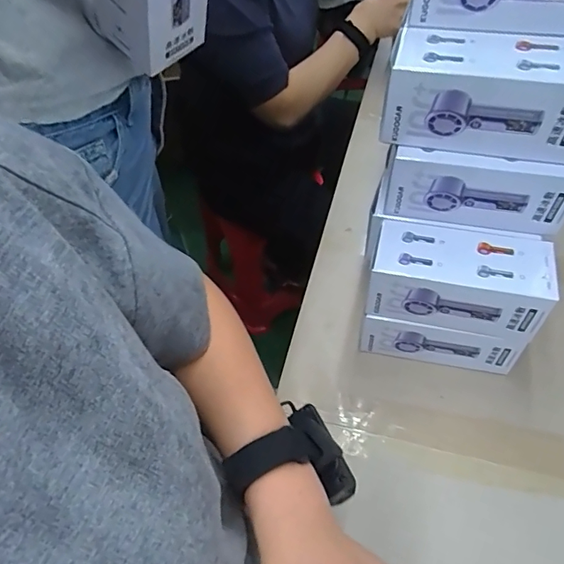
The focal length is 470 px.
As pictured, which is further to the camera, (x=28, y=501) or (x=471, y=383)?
(x=471, y=383)

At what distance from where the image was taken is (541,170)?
1.334ft

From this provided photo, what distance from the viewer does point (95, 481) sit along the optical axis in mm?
162

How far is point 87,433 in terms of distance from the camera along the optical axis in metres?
0.17

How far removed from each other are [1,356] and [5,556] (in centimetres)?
6.2

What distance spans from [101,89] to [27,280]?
13.64 inches

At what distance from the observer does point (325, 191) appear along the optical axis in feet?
3.80

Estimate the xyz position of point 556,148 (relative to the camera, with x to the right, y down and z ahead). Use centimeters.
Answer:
(22.9, -11.0, 38.9)

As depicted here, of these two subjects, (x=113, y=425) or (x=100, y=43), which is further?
(x=100, y=43)

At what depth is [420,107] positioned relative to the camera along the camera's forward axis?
1.297 ft

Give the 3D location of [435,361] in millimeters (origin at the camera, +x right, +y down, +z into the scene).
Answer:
(174, 92, 520)

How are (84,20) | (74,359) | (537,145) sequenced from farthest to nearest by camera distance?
1. (84,20)
2. (537,145)
3. (74,359)

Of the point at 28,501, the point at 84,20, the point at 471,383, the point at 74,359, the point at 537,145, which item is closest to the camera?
the point at 28,501

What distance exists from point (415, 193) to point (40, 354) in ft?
1.21

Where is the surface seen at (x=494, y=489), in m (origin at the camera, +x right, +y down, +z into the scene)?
(0.206, 0.202, 0.437)

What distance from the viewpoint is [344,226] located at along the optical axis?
2.165ft

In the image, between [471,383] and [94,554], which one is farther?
[471,383]

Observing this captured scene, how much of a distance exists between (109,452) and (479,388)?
44.0cm

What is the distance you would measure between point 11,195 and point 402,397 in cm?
42.9

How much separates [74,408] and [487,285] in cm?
35.9

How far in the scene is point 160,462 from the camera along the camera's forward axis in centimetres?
17.8

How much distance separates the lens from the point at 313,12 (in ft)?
3.04

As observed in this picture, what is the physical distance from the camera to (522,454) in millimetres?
452
